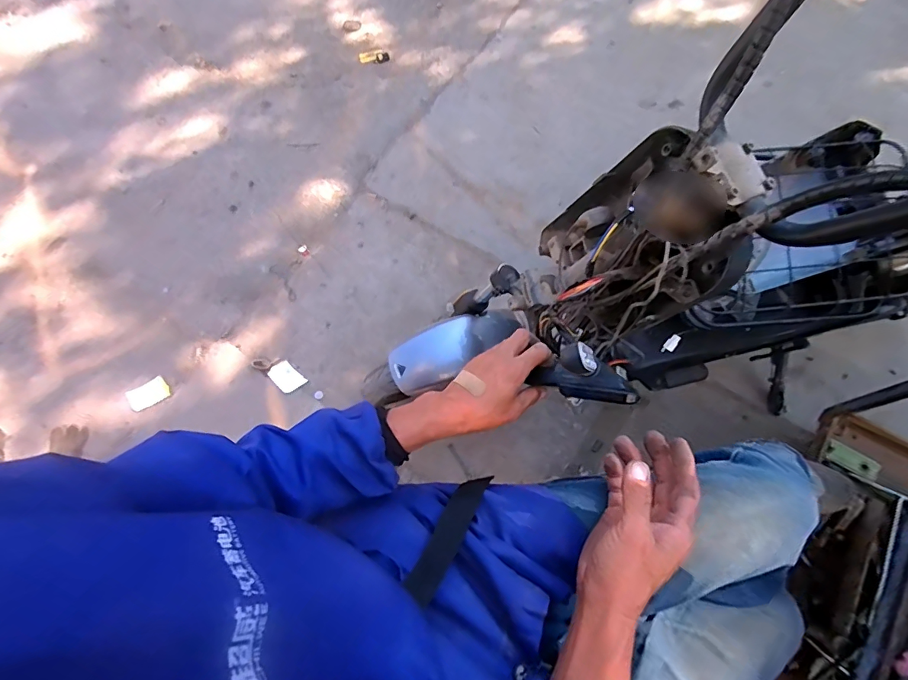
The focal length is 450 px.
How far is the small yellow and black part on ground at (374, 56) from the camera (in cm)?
163.3
